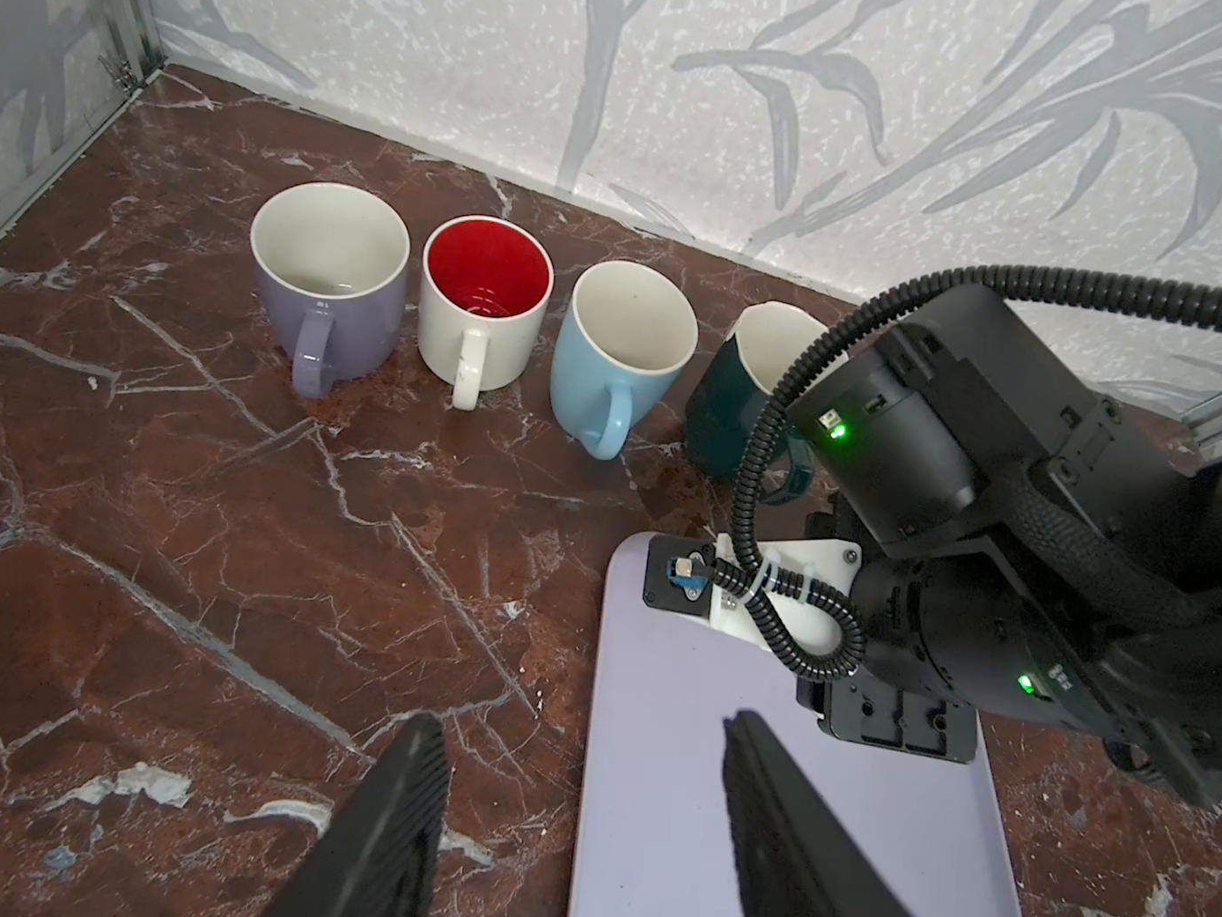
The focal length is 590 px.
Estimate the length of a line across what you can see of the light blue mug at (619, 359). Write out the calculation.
Physical span: about 7.3 cm
Opposite edges: (564, 319), (664, 392)
Span in the image = sqrt((664 - 564)^2 + (392 - 319)^2) = 124 px
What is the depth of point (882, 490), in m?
0.19
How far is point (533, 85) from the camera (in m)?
0.53
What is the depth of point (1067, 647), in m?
0.16
